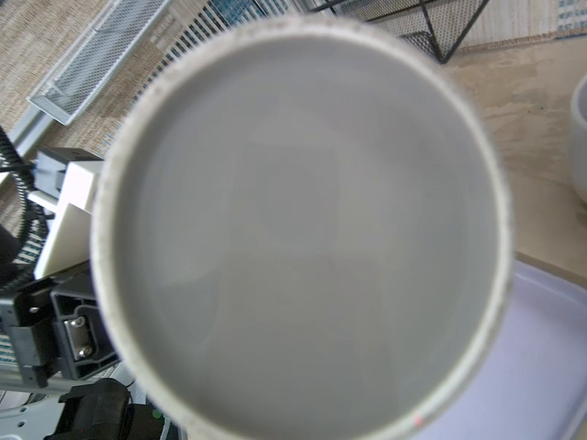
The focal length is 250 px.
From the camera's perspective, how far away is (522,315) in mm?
198

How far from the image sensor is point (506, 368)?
0.190 meters

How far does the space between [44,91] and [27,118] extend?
0.241 feet

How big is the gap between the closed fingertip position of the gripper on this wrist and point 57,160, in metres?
0.194

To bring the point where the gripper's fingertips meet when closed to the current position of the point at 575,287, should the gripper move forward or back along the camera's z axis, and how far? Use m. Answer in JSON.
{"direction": "forward", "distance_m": 0.085}

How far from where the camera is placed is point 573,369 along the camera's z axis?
0.169 meters

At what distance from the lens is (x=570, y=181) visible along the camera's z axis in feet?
0.723

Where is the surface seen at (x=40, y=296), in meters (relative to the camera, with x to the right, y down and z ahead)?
(-0.166, 0.047, 0.167)

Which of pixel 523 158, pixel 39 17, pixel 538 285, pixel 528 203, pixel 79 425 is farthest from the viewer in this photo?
pixel 39 17

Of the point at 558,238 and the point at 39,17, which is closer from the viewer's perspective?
the point at 558,238

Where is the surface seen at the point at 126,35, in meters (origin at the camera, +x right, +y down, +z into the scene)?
(-0.297, -0.307, 0.443)

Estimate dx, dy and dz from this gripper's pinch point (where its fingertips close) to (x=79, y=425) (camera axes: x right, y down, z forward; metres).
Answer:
(-0.275, 0.197, 0.232)

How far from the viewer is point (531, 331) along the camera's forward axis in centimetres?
19.1

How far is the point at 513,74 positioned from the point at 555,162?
0.146m

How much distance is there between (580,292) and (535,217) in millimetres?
72

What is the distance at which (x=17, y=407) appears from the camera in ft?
1.053

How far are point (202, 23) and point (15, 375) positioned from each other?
0.589 metres

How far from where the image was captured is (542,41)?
31.7cm

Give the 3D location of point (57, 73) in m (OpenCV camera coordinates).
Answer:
(-0.380, -0.221, 0.405)

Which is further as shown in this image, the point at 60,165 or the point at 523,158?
the point at 523,158

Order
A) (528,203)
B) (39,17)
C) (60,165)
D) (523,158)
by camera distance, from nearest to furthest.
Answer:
1. (60,165)
2. (528,203)
3. (523,158)
4. (39,17)

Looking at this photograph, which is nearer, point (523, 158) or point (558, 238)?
point (558, 238)

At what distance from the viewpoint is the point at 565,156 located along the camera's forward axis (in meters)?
0.231

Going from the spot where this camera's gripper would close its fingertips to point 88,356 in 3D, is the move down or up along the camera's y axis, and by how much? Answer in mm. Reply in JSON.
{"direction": "down", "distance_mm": 36}

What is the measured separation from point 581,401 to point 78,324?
1.081 ft

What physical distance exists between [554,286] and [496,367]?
7.6 centimetres

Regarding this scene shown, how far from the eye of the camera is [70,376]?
6.58 inches
